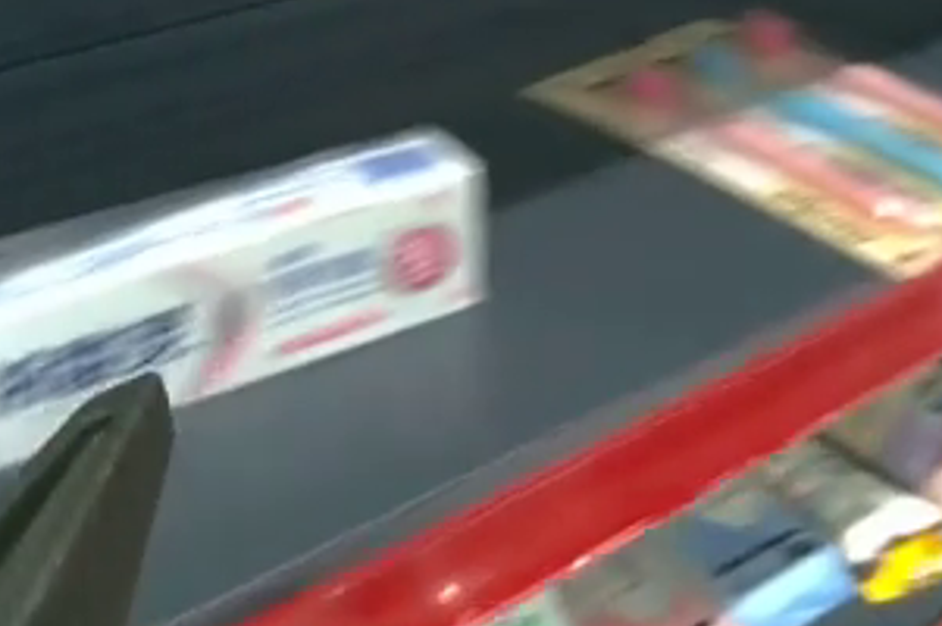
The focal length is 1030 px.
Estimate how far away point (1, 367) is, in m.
0.330
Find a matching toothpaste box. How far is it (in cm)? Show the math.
Location: (198, 286)
Edges: (167, 194), (235, 389)
Size in pixels = sqrt((235 - 167)^2 + (389 - 194)^2) = 207 px
True size ≈ 7.2 cm
Distance from the camera = focal length * true size / size in pixels = 1030 * 7.2 / 207 = 35.8 cm
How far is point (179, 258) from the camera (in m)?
0.339
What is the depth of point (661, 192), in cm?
47.0
